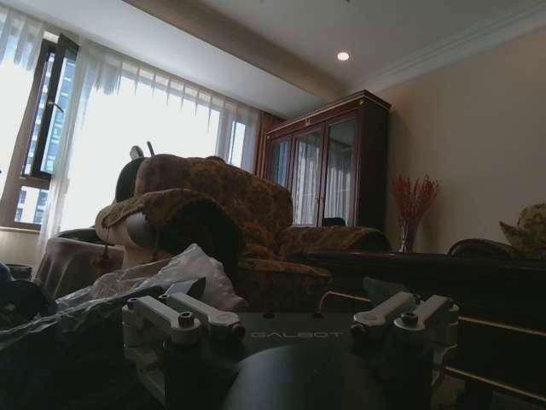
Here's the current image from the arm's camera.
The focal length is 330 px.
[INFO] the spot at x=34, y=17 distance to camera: 2.91 metres
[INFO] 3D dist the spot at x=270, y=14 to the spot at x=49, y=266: 2.51 metres
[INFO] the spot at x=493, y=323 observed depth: 0.53 metres
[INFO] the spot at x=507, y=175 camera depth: 2.36 metres
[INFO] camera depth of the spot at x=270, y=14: 2.81 metres
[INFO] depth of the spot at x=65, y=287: 1.68 metres
